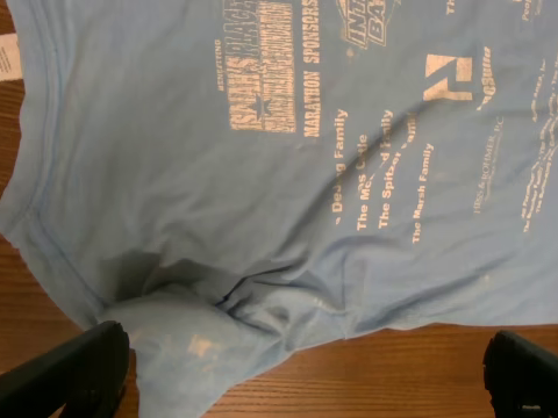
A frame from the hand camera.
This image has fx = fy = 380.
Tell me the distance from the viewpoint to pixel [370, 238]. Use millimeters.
roughly 322 millimeters
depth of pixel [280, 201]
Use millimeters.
roughly 301 millimeters
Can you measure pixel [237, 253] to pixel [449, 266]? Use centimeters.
roughly 19.7 centimeters
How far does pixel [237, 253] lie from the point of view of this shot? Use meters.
roughly 0.304 meters
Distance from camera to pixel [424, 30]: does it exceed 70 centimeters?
no
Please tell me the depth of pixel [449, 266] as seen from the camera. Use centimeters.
roughly 34.3 centimeters
